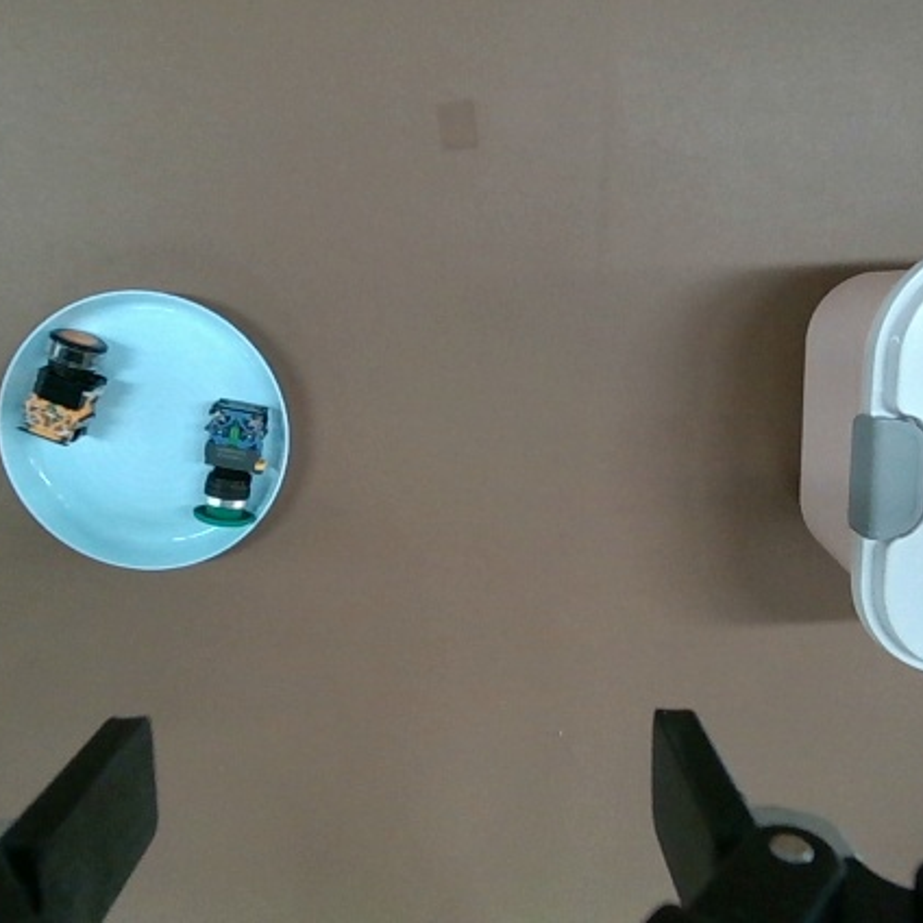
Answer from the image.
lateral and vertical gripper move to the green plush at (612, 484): Not visible.
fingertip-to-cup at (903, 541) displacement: No cup in view.
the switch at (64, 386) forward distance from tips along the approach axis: 36.2 cm.
